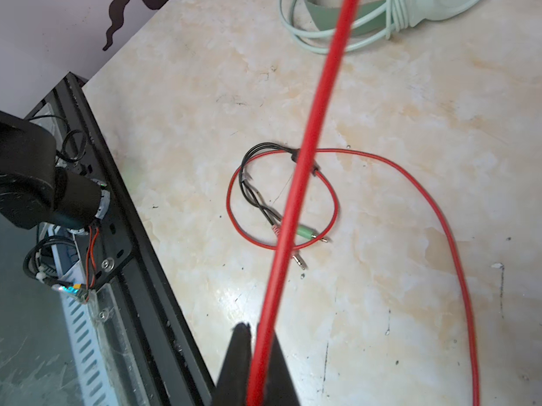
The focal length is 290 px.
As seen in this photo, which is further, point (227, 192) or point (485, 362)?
point (227, 192)

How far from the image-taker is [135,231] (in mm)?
354

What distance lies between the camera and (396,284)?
250 mm

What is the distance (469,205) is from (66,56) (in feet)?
2.16

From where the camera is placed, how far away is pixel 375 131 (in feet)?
0.95

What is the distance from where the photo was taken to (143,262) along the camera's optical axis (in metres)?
0.34

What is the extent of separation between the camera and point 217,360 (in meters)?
0.28

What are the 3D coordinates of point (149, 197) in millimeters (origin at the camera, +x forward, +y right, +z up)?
(365, -156, 8)

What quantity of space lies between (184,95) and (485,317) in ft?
1.27

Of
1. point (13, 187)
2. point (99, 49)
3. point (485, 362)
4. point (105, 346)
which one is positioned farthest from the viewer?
point (99, 49)

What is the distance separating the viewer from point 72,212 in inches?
13.18

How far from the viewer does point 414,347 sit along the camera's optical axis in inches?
9.28

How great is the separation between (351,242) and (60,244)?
0.38 meters

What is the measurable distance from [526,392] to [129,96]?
0.52 metres

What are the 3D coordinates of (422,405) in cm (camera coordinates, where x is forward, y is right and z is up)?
(22.6, 10.3, -12.9)

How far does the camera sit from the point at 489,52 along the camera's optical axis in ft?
0.90

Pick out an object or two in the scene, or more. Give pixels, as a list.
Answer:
- orange-red cable (310, 138)

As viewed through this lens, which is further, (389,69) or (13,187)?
(389,69)
